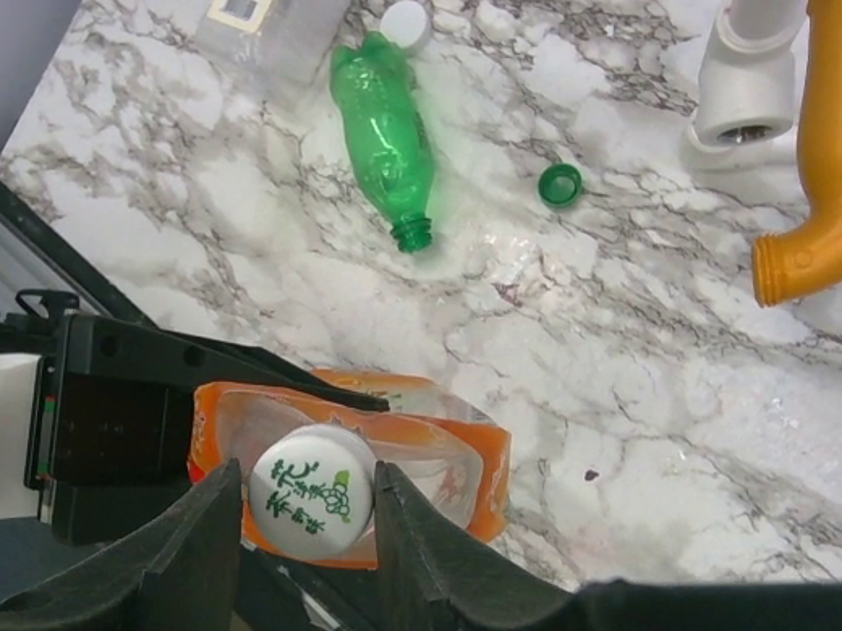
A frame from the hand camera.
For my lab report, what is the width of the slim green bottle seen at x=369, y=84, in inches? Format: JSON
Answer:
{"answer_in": 2.2}
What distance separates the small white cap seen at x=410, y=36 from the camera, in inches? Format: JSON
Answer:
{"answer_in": 19.6}
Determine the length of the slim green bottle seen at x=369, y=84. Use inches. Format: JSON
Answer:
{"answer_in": 6.0}
